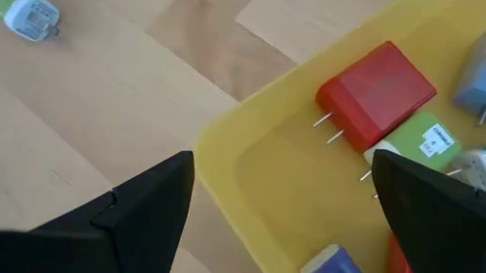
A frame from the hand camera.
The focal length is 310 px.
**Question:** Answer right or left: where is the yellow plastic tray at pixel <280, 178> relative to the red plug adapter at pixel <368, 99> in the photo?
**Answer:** left

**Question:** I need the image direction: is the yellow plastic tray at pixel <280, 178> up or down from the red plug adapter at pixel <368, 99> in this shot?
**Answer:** down

